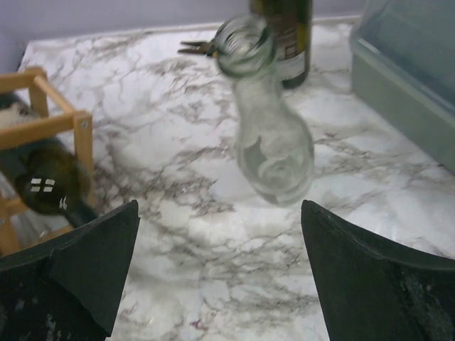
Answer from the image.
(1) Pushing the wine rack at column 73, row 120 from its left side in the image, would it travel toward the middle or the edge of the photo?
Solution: the middle
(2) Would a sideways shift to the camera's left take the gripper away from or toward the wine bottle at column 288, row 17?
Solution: away from
